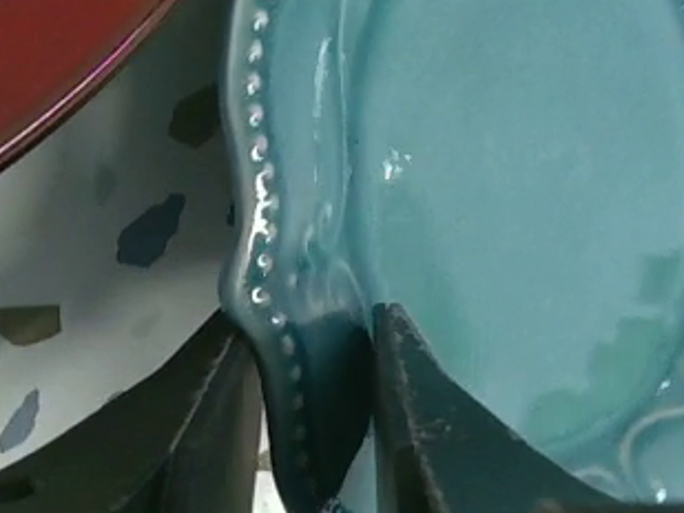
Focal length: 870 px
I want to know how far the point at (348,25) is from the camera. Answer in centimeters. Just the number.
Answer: 14.4
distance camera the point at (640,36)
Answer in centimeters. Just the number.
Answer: 21.1
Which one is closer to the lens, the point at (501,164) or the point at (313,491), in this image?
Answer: point at (313,491)
